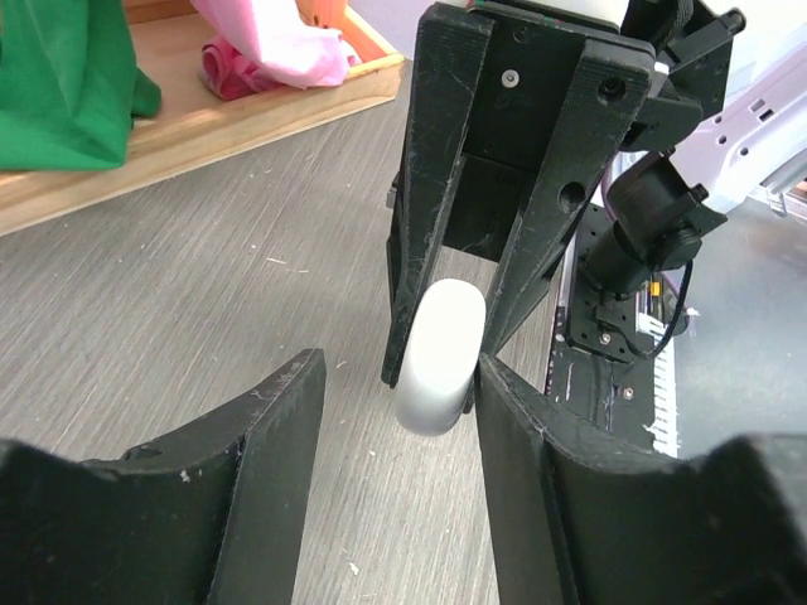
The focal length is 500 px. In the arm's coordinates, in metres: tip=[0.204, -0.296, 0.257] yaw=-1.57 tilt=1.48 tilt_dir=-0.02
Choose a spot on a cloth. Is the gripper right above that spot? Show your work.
Cloth: at (73, 87)
Where the gripper would land: (396, 360)
Offset right in the picture ≈ -0.201 m
Offset up in the picture ≈ 0.230 m
Picture right, in the arm's axes = (cos(yaw), sin(yaw)) = (cos(-1.57), sin(-1.57)) = (0.001, -1.000)
Picture up, in the arm's axes = (-sin(yaw), cos(yaw)) = (1.000, 0.001)
Move = offset right × picture right + offset up × picture up = -0.201 × (0.001, -1.000) + 0.230 × (1.000, 0.001) = (0.230, 0.201) m
New position = tip + move = (0.204, -0.296) + (0.230, 0.201) = (0.434, -0.095) m
Length of the move = √(0.230² + 0.201²) = 0.305 m
Lined up (within 0.02 m)? 0.305 ≥ 0.02, so no
